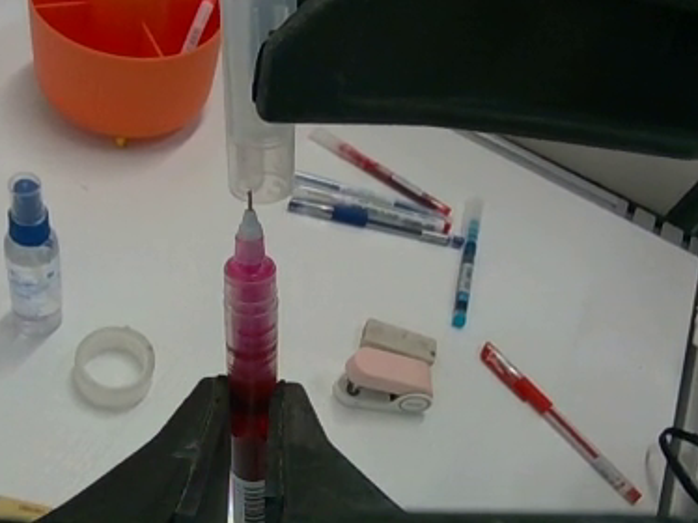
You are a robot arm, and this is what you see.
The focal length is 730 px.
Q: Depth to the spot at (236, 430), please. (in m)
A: 0.145
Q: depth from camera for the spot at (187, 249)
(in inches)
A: 21.2
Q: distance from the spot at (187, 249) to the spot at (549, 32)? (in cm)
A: 45.0
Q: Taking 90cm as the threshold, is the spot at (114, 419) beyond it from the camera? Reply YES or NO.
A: NO
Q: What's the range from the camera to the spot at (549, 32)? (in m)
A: 0.117
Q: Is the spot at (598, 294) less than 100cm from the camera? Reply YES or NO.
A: YES
